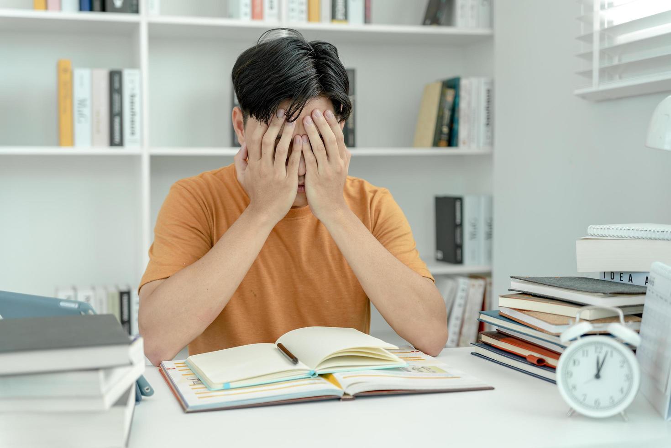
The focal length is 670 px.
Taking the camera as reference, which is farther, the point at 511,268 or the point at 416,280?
the point at 511,268

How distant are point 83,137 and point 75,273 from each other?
49 cm

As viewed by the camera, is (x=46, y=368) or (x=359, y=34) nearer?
(x=46, y=368)

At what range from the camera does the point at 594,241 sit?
3.39 feet

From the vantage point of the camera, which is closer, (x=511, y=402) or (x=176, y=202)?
(x=511, y=402)

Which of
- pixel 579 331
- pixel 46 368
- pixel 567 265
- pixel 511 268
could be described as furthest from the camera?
pixel 511 268

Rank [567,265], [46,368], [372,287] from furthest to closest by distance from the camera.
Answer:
[567,265]
[372,287]
[46,368]

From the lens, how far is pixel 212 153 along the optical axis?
6.87ft

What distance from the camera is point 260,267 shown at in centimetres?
137

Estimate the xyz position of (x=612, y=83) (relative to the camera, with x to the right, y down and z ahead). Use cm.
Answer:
(65, -33, 159)

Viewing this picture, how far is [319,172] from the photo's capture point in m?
1.28

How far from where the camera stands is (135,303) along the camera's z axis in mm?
2076

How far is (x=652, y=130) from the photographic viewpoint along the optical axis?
98 cm

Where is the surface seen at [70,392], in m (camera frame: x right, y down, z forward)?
(-0.25, 0.16, 0.63)

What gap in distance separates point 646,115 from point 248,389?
47.4 inches

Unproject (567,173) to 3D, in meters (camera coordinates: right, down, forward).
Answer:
(0.65, -0.14, 1.87)

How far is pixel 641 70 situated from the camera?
1.52 meters

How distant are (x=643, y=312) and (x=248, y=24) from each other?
5.11 ft

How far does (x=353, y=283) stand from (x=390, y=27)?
1126mm

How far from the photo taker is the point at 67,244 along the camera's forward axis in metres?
2.23

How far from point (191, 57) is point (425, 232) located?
105cm

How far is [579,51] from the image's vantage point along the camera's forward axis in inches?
70.6

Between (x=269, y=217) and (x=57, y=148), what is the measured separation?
3.39 ft
